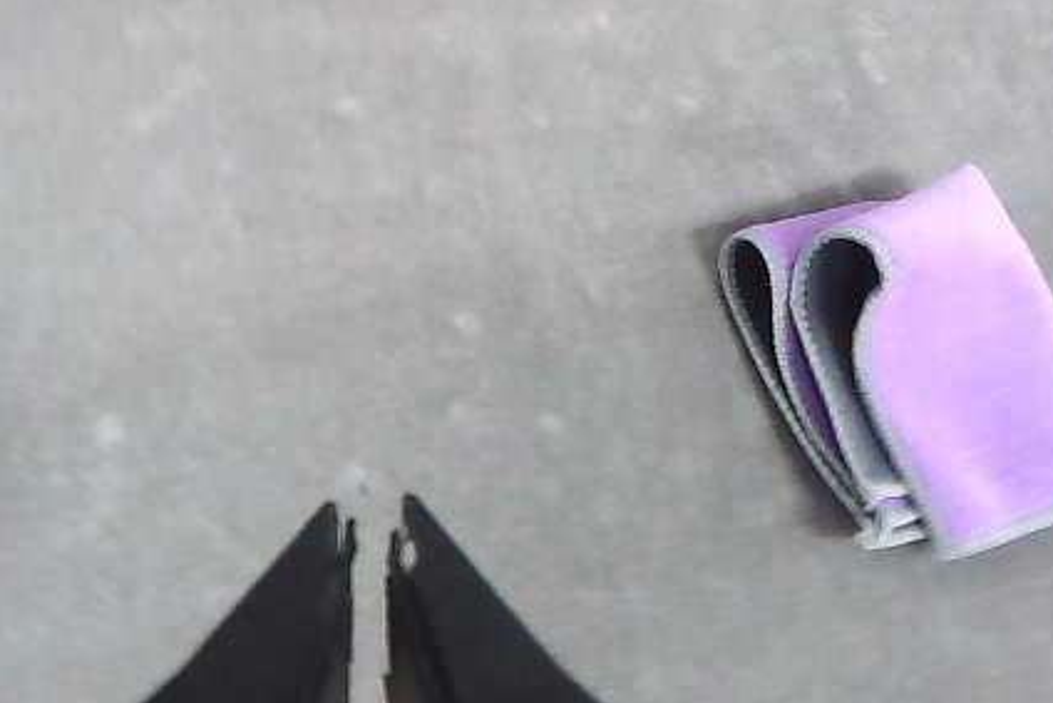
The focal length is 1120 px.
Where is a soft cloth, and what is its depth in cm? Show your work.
Position in the image: (900, 324)
Edges: (854, 205), (986, 548)
Apparent size = sqrt((986 - 854)^2 + (548 - 205)^2) = 368 px
Actual size ≈ 12.9 cm
Distance = focal length * actual size / apparent size = 1120 * 12.9 / 368 = 39.3 cm
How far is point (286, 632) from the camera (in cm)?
9.5
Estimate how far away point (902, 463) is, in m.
0.399
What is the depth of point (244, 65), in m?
0.401
